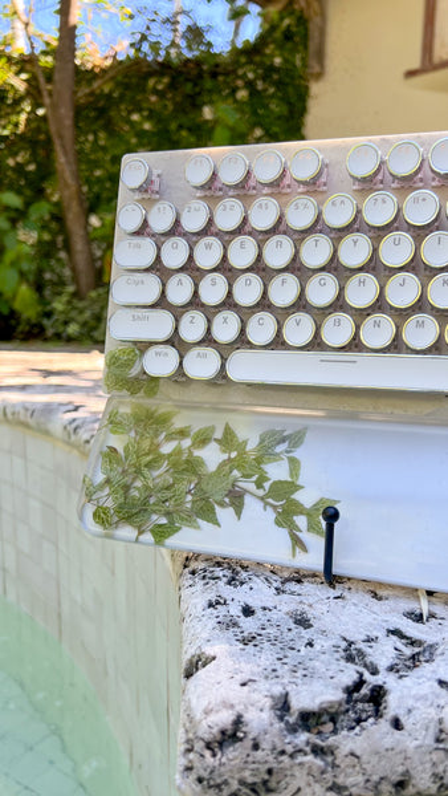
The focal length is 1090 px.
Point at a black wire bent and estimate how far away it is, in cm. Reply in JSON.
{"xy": [329, 541], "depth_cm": 55.8}
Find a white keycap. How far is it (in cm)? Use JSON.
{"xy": [142, 324], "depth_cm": 64.8}
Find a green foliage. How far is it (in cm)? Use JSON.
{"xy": [186, 476], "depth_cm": 61.2}
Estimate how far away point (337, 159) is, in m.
0.617
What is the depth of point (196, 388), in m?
0.648
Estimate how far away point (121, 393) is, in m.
0.664
